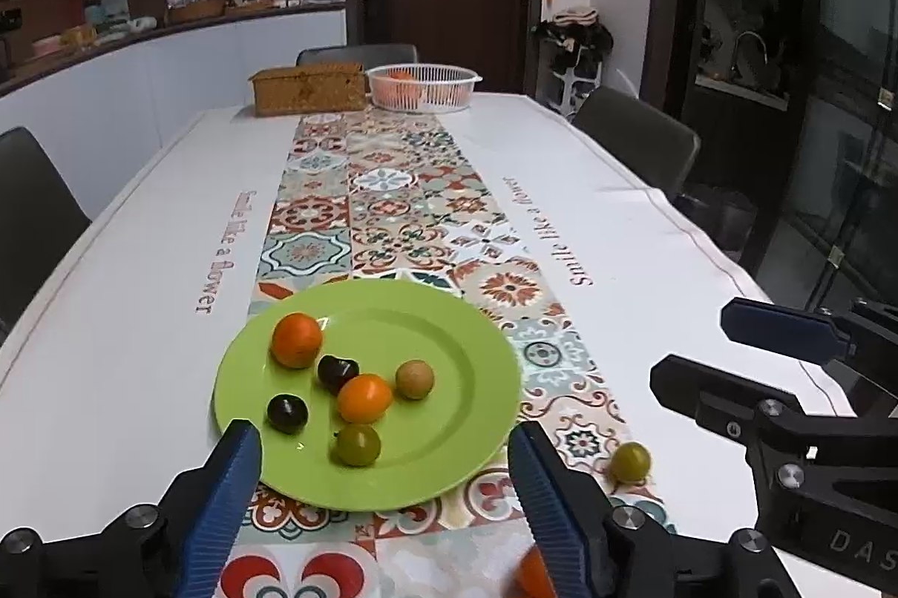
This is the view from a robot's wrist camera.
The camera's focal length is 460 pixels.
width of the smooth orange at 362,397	37 millimetres
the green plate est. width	213 millimetres
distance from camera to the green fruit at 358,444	267 millimetres
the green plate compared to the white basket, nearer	the green plate
